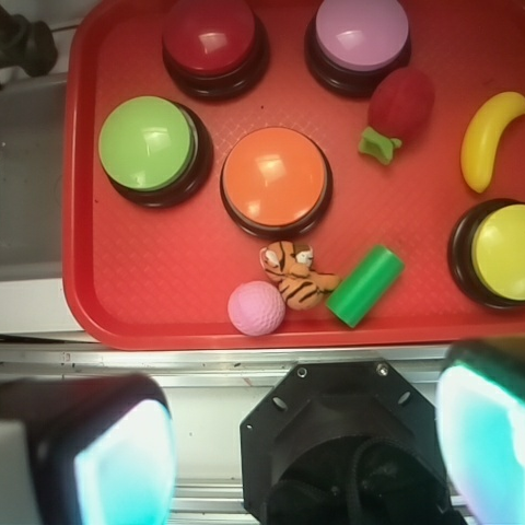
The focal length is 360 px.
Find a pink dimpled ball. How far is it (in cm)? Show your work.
Position in the image: (256, 307)
Opposite edges: (229, 314), (284, 303)
Apparent span = sqrt((284 - 229)^2 + (314 - 303)^2) = 56 px
Physical span ≈ 4.0 cm
Depth = focal length * physical span / apparent span = 360 * 4.0 / 56 = 25.7 cm
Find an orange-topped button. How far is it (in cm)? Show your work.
Position in the image: (275, 179)
Opposite edges: (221, 182), (331, 182)
Apparent span = 331 - 221 = 110 px
Physical span ≈ 7.9 cm
Depth = focal length * physical span / apparent span = 360 * 7.9 / 110 = 25.9 cm
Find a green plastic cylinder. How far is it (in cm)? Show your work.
Position in the image: (364, 286)
Opposite edges: (337, 318), (394, 252)
Apparent span = sqrt((394 - 337)^2 + (318 - 252)^2) = 87 px
Physical span ≈ 6.2 cm
Depth = focal length * physical span / apparent span = 360 * 6.2 / 87 = 25.7 cm
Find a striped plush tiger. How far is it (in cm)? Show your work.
Position in the image: (296, 276)
Opposite edges: (269, 246), (322, 301)
Apparent span = sqrt((322 - 269)^2 + (301 - 246)^2) = 76 px
Physical span ≈ 5.6 cm
Depth = focal length * physical span / apparent span = 360 * 5.6 / 76 = 26.5 cm
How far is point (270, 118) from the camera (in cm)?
28.8
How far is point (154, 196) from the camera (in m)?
0.268
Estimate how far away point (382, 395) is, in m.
0.262
